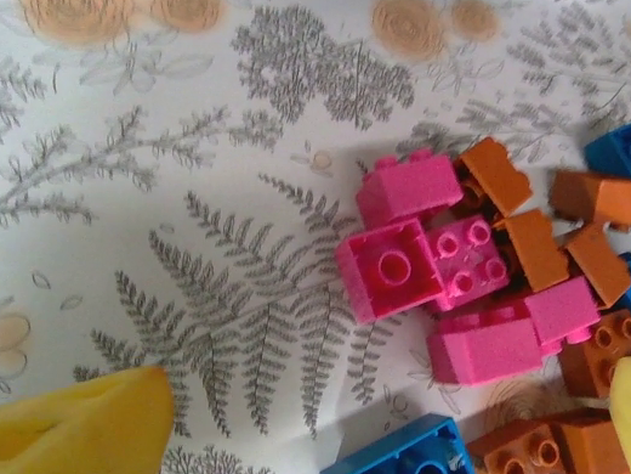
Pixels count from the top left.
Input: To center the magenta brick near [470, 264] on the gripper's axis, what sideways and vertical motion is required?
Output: 34 millimetres right / 31 millimetres down
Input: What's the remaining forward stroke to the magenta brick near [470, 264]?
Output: About 95 millimetres
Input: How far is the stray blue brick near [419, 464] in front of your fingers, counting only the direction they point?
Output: About 37 millimetres
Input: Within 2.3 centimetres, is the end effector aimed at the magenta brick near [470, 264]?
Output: No
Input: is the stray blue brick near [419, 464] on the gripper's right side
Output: Yes
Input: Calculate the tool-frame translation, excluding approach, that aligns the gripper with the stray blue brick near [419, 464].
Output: 11 millimetres right / 74 millimetres down
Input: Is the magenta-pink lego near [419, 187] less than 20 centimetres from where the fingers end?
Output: Yes
